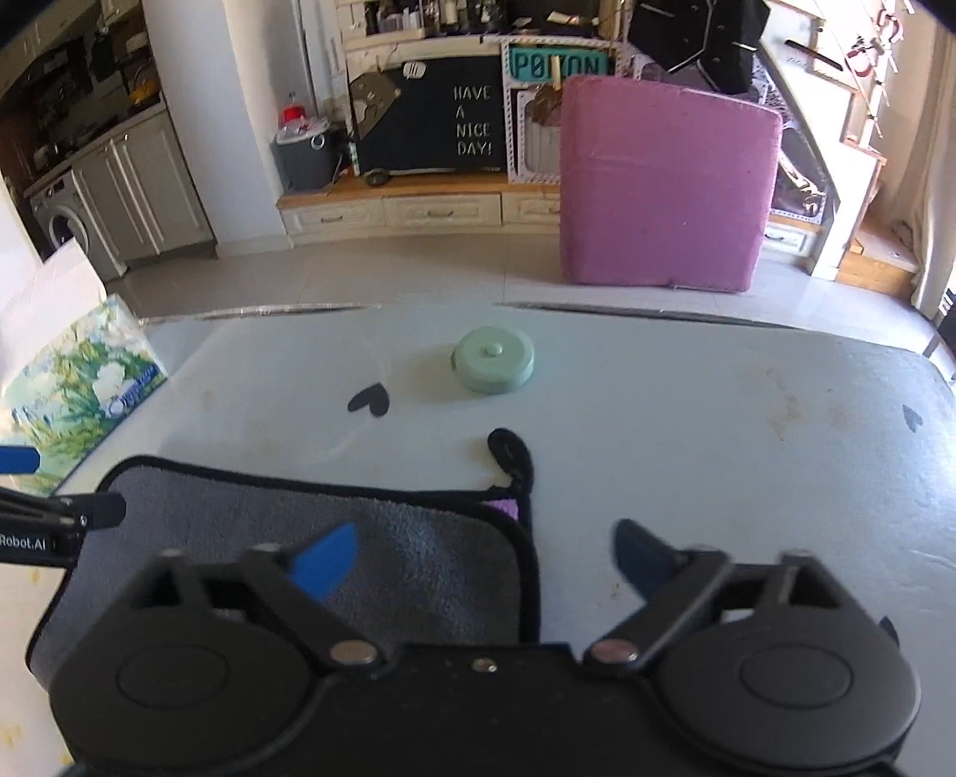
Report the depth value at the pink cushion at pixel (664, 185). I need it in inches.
It's roughly 47.3 inches from the lens.
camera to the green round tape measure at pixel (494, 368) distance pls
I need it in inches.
Close to 10.6 inches.
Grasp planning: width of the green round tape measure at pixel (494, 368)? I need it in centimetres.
The green round tape measure at pixel (494, 368): about 5.3 centimetres.
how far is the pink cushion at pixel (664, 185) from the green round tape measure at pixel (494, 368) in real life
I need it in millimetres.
Straight line: 1292 millimetres.
